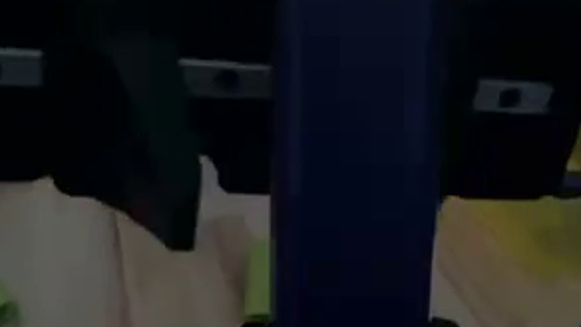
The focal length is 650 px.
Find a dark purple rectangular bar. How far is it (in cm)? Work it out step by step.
Position in the image: (363, 36)
Endpoints: (273, 223), (432, 229)
Size in the image = sqrt((432 - 273)^2 + (229 - 223)^2) = 159 px
True size ≈ 2.3 cm
Distance = focal length * true size / size in the image = 650 * 2.3 / 159 = 9.4 cm
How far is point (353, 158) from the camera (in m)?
0.092
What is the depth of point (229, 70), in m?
0.173
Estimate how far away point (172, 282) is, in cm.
43.8
